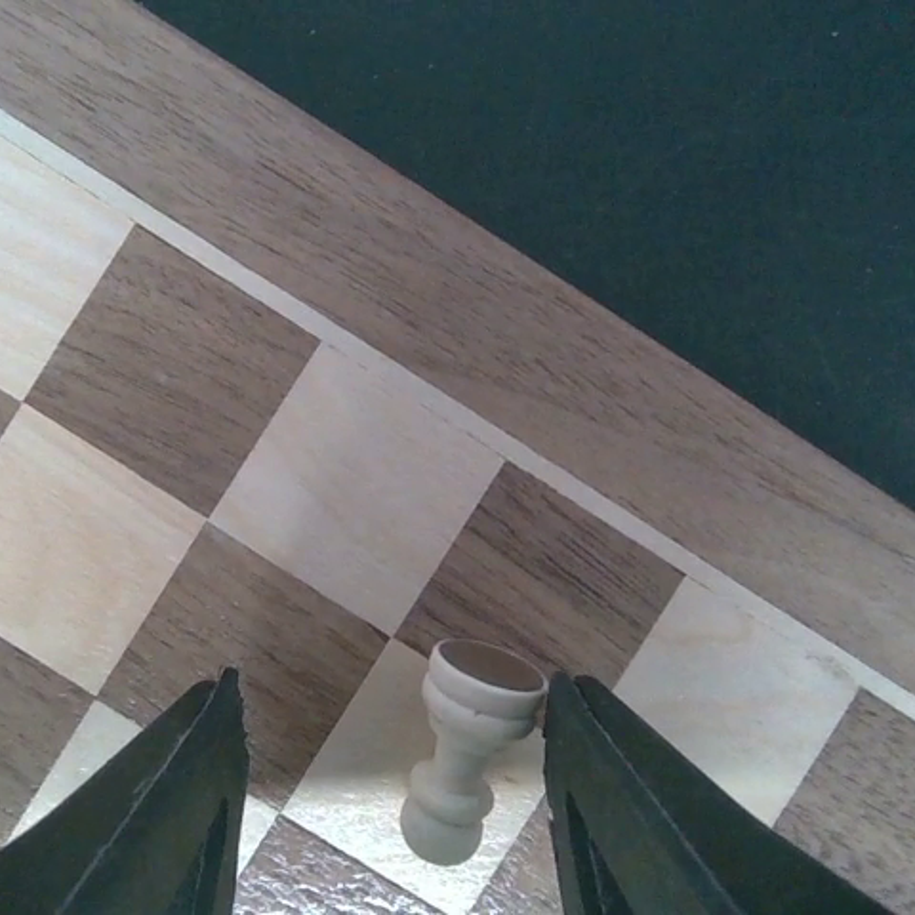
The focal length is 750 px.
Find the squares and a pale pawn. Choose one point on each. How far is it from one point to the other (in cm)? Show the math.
Squares: pixel (58, 286), depth ≈ 10.2 cm
Pale pawn: pixel (467, 753), depth ≈ 9.2 cm
Difference across the image ≈ 8.2 cm
Depth difference = 10.2 - 9.2 = 1.0 cm
Total distance = √(difference across the image² + depth difference²) = √(8.2² + 1.0²) = 8.3 cm
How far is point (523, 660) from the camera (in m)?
0.102
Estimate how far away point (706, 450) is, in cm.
10.4
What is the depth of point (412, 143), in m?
0.124
